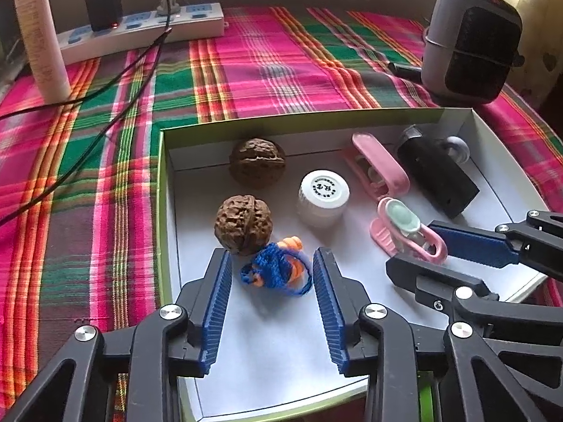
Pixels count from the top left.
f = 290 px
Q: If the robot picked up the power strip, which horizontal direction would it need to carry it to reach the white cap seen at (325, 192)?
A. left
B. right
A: B
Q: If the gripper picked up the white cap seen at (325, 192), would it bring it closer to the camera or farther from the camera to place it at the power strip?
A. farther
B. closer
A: A
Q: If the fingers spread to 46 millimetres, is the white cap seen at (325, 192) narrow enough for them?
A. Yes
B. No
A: A
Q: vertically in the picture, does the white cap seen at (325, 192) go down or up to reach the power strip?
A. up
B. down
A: A
